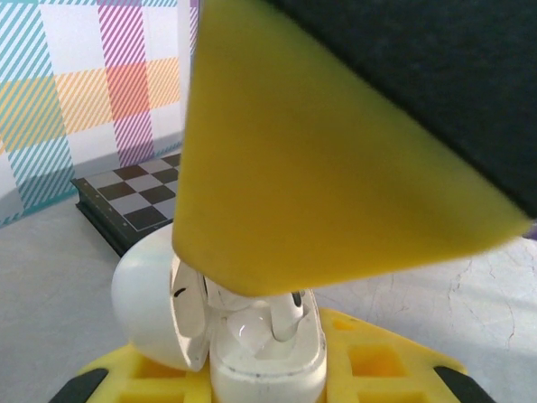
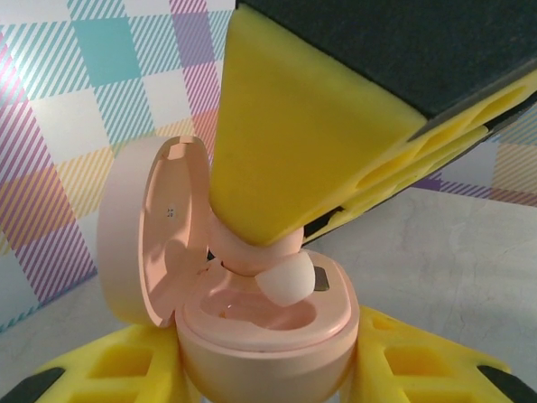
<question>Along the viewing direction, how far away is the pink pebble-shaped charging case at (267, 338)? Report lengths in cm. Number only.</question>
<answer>6.0</answer>
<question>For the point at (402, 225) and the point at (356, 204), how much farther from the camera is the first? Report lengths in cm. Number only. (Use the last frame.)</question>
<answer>48.3</answer>
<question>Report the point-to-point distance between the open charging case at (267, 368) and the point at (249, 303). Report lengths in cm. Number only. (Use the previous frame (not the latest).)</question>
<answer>1.5</answer>
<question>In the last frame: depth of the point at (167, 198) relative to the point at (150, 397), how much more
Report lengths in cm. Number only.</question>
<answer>3.4</answer>
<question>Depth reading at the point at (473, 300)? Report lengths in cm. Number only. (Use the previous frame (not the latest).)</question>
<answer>41.7</answer>
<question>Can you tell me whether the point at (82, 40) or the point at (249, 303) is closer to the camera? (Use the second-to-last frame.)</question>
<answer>point at (249, 303)</answer>
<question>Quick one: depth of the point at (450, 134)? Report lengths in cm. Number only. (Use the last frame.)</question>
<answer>6.2</answer>
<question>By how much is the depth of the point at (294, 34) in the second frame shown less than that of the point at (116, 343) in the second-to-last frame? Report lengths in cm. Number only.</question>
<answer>27.2</answer>
